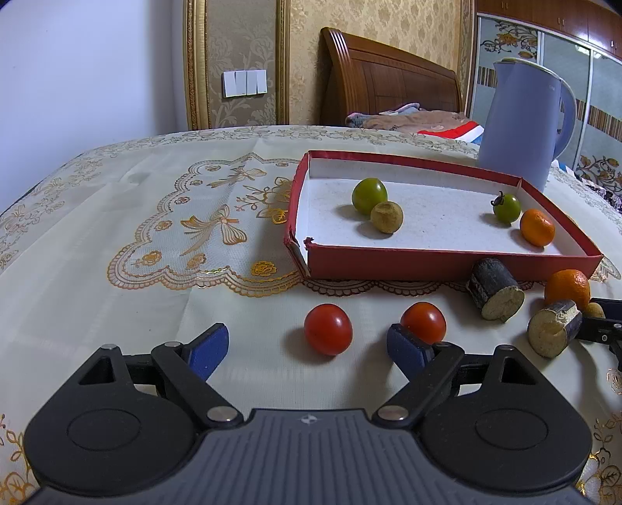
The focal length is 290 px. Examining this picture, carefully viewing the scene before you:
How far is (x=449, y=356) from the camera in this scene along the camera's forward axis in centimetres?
8.6

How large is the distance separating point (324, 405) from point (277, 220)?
0.174m

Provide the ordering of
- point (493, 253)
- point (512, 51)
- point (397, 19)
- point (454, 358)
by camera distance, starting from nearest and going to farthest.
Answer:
point (454, 358) < point (493, 253) < point (397, 19) < point (512, 51)

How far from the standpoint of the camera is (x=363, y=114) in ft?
3.869

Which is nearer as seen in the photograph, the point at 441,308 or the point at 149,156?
the point at 441,308

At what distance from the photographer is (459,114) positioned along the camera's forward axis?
5.660 ft

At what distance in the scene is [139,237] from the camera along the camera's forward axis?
23.7cm

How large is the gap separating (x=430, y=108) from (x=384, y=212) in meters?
1.910

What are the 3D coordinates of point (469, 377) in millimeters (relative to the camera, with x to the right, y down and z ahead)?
(59, 43, 88)

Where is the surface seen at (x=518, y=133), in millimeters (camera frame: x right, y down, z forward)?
(350, -207, 356)

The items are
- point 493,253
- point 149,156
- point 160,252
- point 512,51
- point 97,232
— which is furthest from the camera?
point 512,51

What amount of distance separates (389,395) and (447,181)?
0.299 metres

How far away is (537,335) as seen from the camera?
0.143 m

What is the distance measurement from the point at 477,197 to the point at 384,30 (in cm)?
151.5

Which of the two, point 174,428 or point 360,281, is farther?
point 360,281

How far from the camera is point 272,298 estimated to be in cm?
18.5

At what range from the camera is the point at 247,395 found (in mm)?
128

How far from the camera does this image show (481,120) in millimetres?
2813

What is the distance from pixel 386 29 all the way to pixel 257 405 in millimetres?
1812

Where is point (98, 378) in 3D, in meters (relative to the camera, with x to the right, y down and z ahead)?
(-0.068, 0.039, 0.071)

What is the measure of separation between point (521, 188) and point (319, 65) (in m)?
1.063

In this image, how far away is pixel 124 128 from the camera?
68.6cm

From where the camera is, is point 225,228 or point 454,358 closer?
point 454,358
